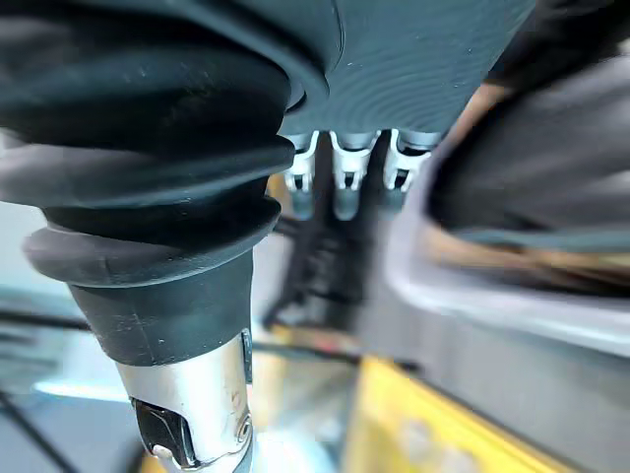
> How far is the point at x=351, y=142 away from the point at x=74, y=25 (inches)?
Roughly 3.9 inches.
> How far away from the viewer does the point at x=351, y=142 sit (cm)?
It's 12.2 centimeters away.
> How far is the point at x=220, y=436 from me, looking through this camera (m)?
0.082 meters or so.
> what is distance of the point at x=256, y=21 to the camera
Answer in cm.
4.7 centimeters or so.
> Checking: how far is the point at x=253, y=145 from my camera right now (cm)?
The camera is 5.6 centimeters from the point at x=253, y=145.
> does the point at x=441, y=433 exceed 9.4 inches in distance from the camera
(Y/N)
Y
